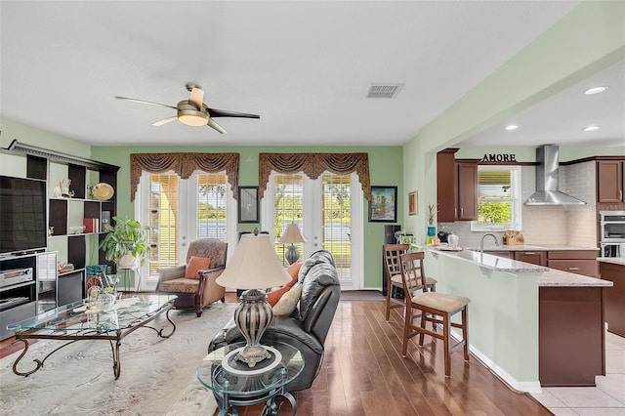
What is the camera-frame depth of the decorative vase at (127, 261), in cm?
519.9
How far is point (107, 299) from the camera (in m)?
3.244
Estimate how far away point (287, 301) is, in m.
2.596
